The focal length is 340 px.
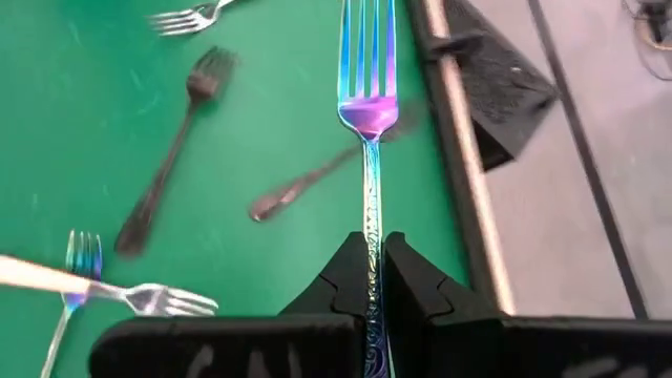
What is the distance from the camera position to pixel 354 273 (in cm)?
7.6

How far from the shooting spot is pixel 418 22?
385 millimetres

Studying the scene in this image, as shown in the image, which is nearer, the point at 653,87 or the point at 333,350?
the point at 333,350

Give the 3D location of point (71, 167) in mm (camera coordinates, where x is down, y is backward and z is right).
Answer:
(-19, -272, -217)

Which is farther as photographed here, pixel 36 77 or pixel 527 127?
pixel 527 127

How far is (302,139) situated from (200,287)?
0.527 feet

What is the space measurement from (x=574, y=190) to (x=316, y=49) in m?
1.545

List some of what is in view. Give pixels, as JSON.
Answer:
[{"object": "iridescent blue-rainbow fork", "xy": [366, 105]}]

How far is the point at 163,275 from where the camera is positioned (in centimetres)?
27.1

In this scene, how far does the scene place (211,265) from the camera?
28.3 centimetres

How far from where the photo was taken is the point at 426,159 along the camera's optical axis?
360mm

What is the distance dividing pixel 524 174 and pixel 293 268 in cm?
140.8

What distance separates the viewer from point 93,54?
0.973 ft

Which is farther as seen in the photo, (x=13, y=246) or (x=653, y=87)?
(x=653, y=87)

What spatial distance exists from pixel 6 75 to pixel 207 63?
15.5 cm

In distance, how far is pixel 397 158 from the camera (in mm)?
352

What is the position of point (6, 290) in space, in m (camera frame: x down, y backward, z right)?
(0.072, -0.245, -0.242)

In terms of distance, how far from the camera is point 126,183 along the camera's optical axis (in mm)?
280
